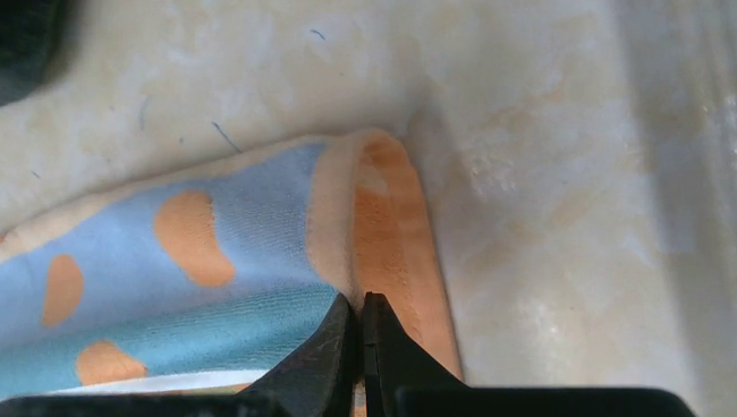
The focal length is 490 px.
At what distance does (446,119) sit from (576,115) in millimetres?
46

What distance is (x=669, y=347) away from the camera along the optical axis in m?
0.166

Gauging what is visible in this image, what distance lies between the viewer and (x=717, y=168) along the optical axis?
0.152 meters

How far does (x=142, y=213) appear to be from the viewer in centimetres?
23.7

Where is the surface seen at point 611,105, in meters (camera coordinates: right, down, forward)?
(0.081, -0.034, 0.162)

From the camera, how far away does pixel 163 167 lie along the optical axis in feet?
0.831

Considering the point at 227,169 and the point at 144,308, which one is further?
the point at 144,308

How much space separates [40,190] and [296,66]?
0.653 ft

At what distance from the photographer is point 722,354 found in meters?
0.159

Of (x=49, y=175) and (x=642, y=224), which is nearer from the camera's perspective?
(x=642, y=224)

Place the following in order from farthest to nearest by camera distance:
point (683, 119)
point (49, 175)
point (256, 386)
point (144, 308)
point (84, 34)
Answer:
point (49, 175)
point (84, 34)
point (144, 308)
point (683, 119)
point (256, 386)

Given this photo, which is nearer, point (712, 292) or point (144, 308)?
point (712, 292)

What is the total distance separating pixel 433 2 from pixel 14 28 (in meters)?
0.191

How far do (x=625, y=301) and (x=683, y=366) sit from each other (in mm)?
30

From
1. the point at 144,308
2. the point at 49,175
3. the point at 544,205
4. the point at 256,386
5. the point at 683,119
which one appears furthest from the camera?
the point at 49,175

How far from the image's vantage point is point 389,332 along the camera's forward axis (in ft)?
0.347

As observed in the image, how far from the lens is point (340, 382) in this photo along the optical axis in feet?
0.261

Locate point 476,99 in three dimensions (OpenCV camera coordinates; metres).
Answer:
(0.040, -0.040, 0.180)

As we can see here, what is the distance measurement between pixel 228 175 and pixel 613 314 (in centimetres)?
16.3

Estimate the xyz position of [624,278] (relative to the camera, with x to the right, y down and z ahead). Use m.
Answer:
(0.090, 0.025, 0.169)

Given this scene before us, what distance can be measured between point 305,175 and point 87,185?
0.168m

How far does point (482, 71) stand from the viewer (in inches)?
7.00

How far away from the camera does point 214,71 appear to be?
229 mm
